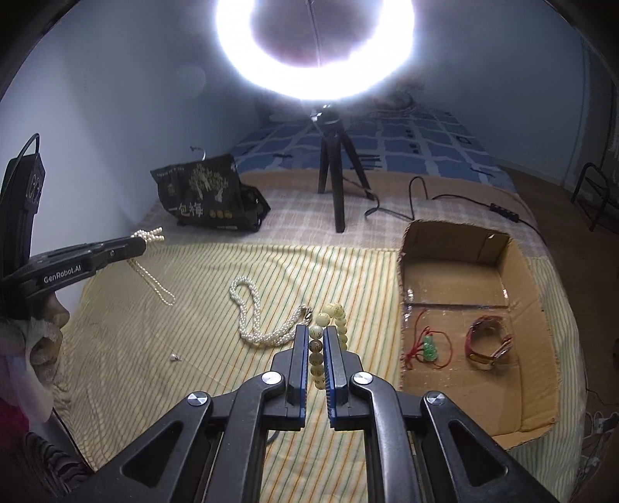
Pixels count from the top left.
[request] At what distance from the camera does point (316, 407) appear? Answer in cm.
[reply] 21.2 centimetres
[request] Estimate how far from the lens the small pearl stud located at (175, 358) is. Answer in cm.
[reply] 26.6 centimetres
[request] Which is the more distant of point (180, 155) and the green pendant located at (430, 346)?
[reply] point (180, 155)
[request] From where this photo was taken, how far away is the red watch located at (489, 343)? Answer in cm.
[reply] 21.1 centimetres
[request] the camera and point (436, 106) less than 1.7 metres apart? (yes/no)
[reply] yes
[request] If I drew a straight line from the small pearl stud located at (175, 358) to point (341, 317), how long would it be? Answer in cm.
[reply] 25.4 centimetres
